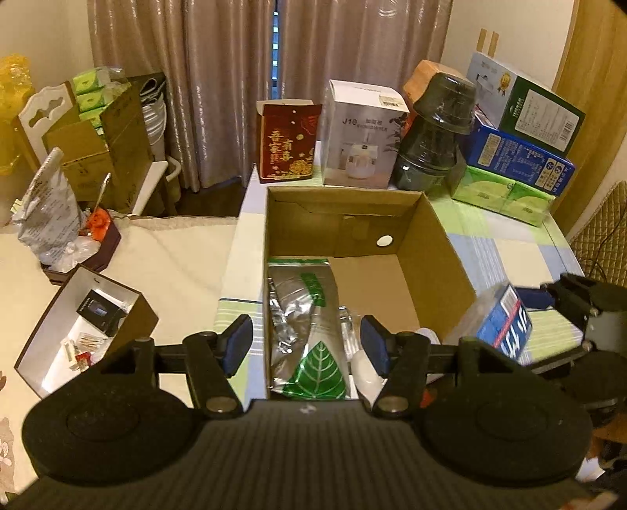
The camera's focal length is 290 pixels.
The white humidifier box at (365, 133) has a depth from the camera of 0.488 metres.
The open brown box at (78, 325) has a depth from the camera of 0.571 metres.
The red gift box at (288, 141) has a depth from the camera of 0.493 metres.
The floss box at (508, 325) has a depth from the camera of 0.172 metres.
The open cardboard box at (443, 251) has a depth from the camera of 0.328 metres.
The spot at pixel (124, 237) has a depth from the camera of 0.799 metres.
